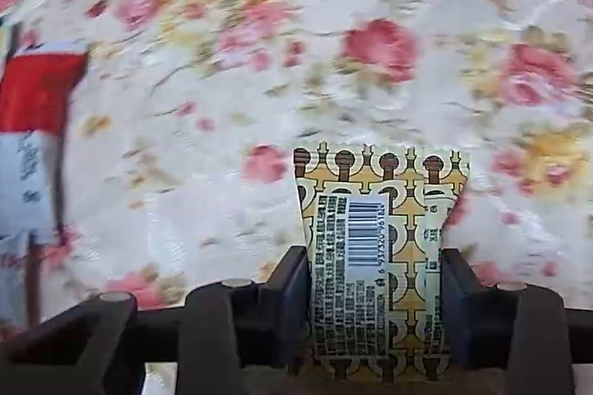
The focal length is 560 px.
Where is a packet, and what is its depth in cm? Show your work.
Position in the image: (375, 206)
Endpoints: (368, 380), (382, 148)
Apparent size = √((382 − 368)² + (380 − 148)²) = 232 px
True size ≈ 5.8 cm
Depth = focal length × true size / apparent size = 560 × 5.8 / 232 = 14.0 cm
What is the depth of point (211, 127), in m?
0.18
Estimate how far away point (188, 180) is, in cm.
17.2
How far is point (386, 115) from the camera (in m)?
0.18
